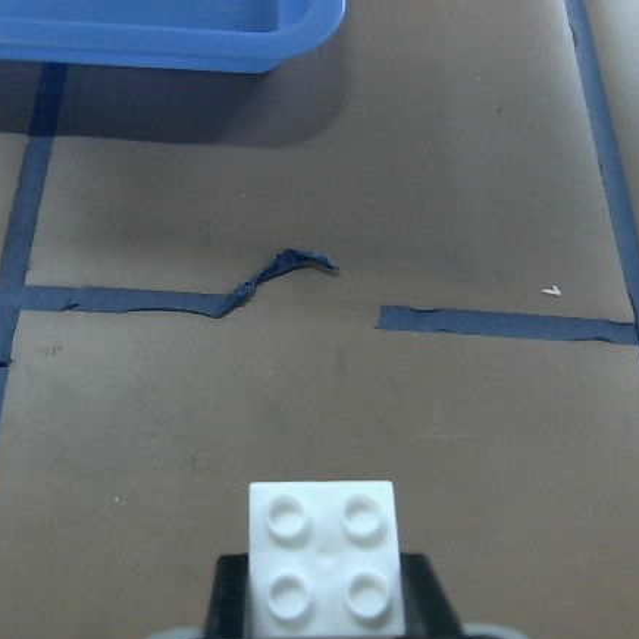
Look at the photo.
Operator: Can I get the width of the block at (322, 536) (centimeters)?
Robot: roughly 3.1 cm
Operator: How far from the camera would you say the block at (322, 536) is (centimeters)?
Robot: roughly 14.4 cm
